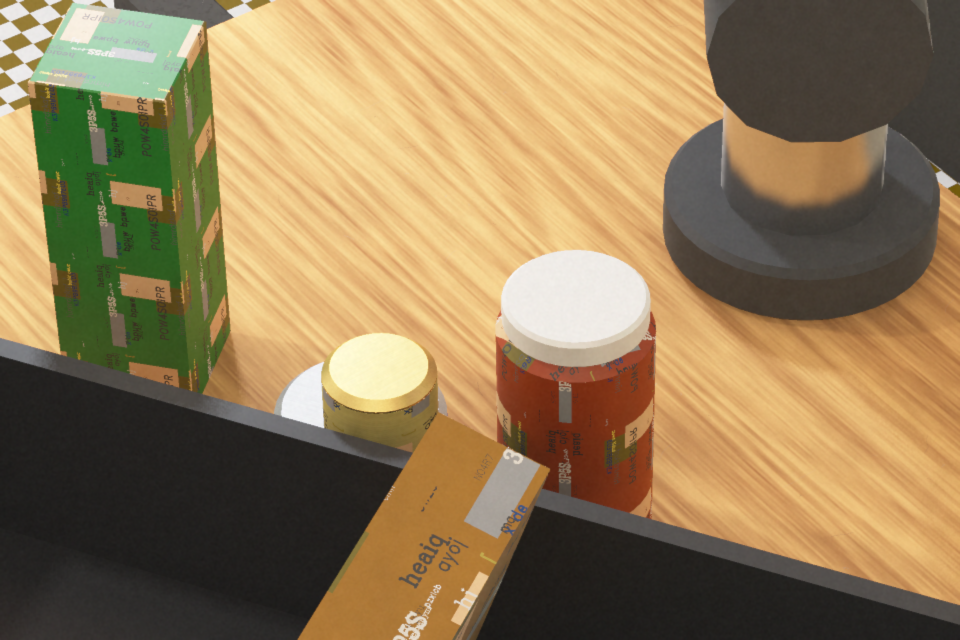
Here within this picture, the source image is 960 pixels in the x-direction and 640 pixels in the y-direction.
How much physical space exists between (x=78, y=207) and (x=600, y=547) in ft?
1.071

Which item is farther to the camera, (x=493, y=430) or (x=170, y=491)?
(x=493, y=430)

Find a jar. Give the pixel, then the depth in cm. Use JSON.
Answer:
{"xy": [580, 376], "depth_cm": 165.6}

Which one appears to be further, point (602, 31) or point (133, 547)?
point (602, 31)

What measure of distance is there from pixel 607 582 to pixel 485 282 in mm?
319

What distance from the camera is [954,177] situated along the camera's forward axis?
3276 mm

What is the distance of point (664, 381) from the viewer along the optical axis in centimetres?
185.1

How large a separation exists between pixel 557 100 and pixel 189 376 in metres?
0.315

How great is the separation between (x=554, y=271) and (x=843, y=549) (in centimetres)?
20.8

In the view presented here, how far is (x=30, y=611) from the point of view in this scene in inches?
68.19

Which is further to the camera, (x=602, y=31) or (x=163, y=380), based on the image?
(x=602, y=31)

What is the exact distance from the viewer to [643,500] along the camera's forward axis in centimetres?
173.1

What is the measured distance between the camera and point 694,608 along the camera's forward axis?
161.5 centimetres

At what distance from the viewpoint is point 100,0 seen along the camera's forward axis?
3.503m

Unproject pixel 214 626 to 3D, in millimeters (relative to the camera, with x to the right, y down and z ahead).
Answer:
(-125, 144, 1723)

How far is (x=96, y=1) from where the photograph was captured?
350.2cm

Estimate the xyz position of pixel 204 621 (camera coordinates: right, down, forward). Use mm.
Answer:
(-130, 142, 1725)

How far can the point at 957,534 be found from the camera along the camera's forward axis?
1.766m
